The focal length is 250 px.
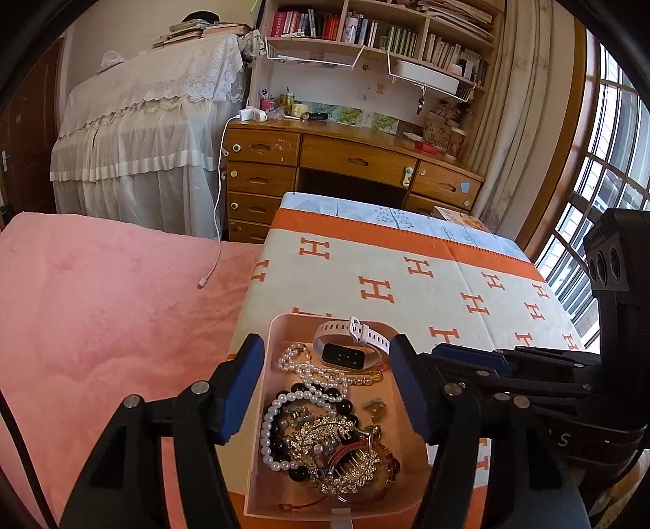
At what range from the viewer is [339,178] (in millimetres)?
1061

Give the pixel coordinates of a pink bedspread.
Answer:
(102, 305)

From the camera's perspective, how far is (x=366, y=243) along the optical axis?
16.71 inches

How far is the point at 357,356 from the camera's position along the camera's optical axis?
24.6 centimetres

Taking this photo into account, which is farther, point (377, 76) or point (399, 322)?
point (377, 76)

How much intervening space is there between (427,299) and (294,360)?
214 millimetres

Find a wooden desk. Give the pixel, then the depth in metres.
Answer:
[345, 163], 0.984 metres

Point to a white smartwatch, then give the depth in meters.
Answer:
[345, 346], 0.262 meters

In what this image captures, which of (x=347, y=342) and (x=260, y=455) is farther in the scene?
(x=347, y=342)

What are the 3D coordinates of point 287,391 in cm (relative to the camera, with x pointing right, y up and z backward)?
(-3.2, -10.1, -20.2)

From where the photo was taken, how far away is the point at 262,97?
1.076 meters

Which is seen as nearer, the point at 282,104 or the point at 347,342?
the point at 347,342

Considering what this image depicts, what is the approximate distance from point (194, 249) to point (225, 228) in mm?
832

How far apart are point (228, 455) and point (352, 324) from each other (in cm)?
16.1

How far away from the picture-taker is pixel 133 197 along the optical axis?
3.309 feet

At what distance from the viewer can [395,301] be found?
13.01 inches

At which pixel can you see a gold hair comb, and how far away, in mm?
(341, 456), 159 mm

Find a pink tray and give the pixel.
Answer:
(280, 326)

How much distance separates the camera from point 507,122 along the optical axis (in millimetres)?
706

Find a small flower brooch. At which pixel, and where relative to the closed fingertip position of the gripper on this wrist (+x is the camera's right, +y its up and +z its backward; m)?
[374, 407], offset (0.049, -0.091, -0.082)

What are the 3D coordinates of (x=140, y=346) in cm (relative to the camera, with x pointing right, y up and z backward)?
(-31.8, -12.2, -33.8)

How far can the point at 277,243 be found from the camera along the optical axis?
388 millimetres

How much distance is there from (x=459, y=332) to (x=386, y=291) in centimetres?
12.1
